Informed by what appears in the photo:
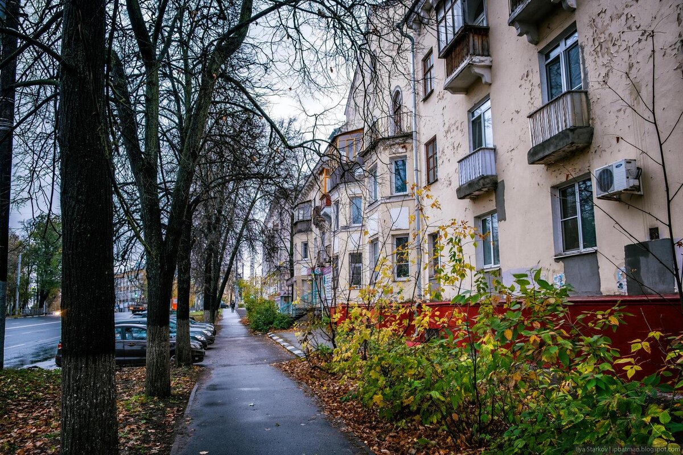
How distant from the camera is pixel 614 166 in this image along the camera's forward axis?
798 centimetres

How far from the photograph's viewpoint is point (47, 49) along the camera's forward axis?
4152 mm

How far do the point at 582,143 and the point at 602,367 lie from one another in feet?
22.6

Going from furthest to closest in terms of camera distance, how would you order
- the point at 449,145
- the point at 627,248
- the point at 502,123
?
1. the point at 449,145
2. the point at 502,123
3. the point at 627,248

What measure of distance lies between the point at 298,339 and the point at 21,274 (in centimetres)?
7398

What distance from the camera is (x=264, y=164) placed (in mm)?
10539

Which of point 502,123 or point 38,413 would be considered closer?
point 38,413

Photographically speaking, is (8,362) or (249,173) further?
(8,362)

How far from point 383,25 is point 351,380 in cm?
658

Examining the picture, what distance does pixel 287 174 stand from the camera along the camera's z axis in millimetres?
10844

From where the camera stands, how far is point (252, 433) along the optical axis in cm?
646

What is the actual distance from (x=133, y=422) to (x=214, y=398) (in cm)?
220

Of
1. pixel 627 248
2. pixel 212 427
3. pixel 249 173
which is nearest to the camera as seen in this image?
pixel 212 427

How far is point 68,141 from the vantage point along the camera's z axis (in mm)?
4418

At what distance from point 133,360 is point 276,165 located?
32.5 ft

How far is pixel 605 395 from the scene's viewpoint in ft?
10.6

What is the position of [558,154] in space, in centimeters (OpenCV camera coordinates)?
(463, -155, 966)

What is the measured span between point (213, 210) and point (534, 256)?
1027cm

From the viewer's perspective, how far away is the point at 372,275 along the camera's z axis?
8.48 meters

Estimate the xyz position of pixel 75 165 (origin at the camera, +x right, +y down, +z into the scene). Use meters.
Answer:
(-2.60, -0.60, 4.41)

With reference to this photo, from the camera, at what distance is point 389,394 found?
20.6 ft

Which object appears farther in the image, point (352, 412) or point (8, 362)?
point (8, 362)

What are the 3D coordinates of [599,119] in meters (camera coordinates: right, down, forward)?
(5.04, -2.12, 8.83)
